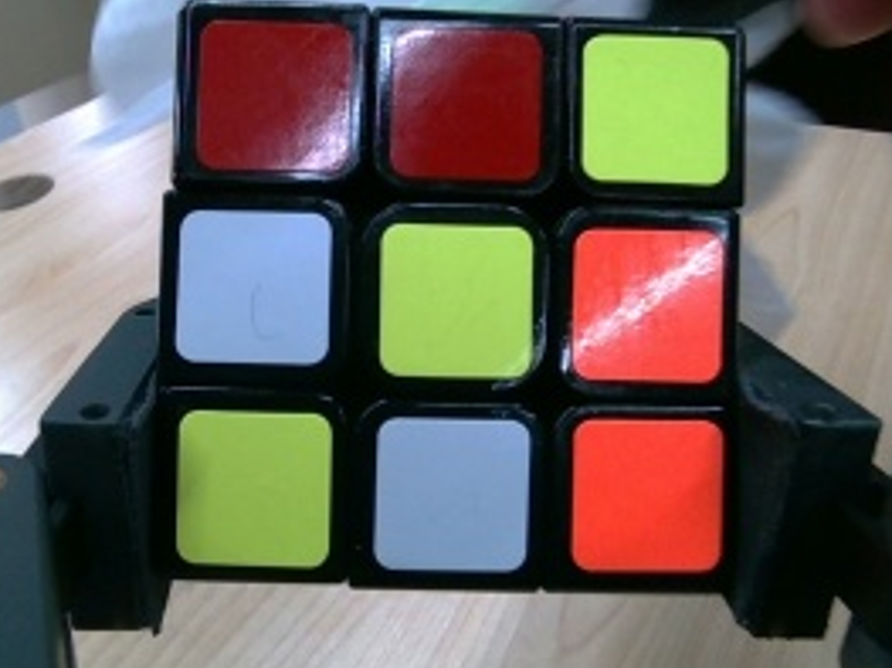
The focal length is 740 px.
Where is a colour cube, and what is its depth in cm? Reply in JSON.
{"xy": [449, 296], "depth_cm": 8.0}
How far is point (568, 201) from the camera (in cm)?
8.0
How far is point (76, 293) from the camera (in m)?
0.343
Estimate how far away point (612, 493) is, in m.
0.079
